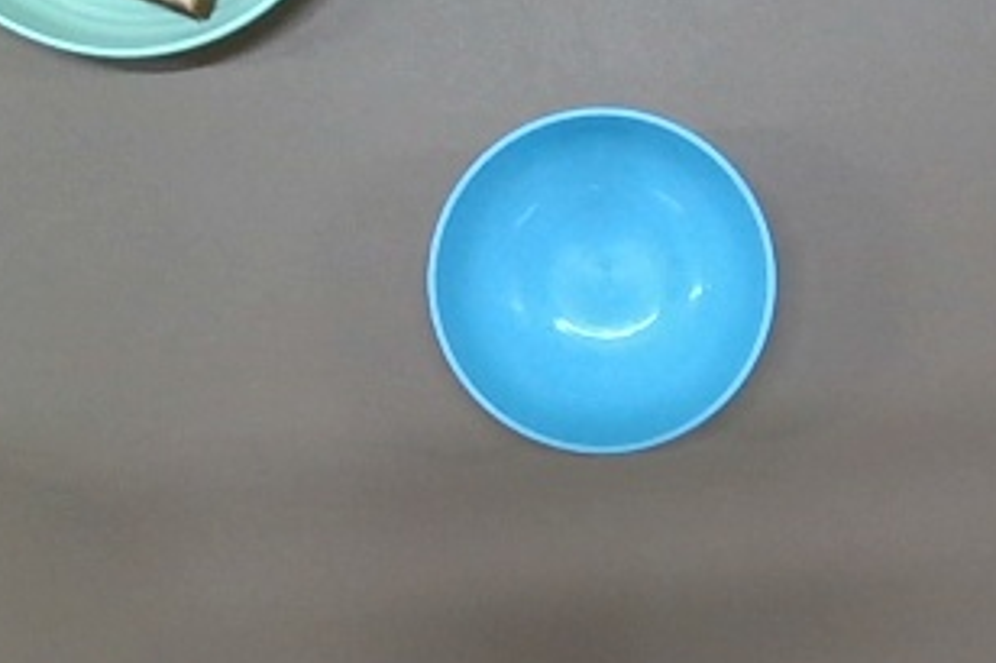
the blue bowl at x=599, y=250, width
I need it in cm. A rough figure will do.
My estimate is 14 cm.
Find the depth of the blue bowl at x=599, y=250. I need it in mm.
Roughly 520 mm from the viewpoint.
